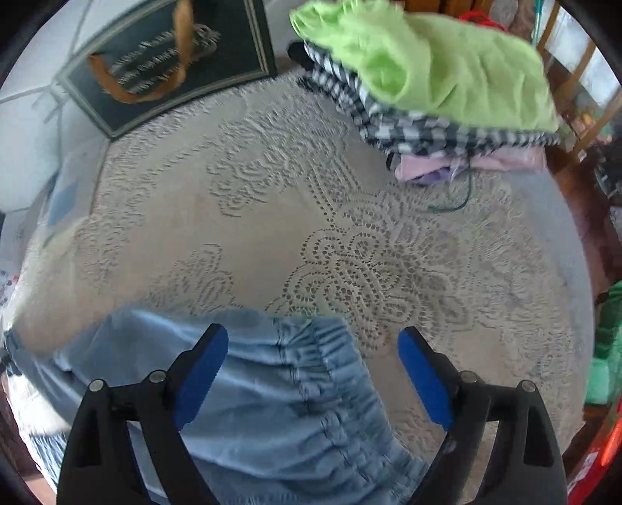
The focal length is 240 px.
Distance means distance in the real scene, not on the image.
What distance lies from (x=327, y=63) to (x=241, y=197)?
5.42 inches

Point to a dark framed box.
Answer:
[166, 58]

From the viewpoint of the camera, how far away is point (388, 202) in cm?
19.1

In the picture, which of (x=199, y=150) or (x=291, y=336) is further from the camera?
(x=199, y=150)

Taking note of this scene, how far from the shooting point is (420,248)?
0.179 metres

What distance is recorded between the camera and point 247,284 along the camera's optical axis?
0.590 ft

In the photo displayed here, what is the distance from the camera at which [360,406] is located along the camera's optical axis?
15.1cm

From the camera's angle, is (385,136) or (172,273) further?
(172,273)

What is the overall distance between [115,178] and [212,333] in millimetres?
292

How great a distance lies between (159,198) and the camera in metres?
0.207

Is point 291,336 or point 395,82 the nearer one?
point 395,82

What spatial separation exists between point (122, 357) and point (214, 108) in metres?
0.306

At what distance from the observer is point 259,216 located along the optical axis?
0.636ft

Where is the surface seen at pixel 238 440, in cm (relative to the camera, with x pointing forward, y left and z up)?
(14.4, 5.9, -14.4)

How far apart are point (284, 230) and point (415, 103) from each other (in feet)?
0.441

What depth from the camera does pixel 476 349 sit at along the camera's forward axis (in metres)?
0.154

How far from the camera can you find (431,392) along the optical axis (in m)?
0.072

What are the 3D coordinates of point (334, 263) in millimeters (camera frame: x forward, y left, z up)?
(180, -17, -2)
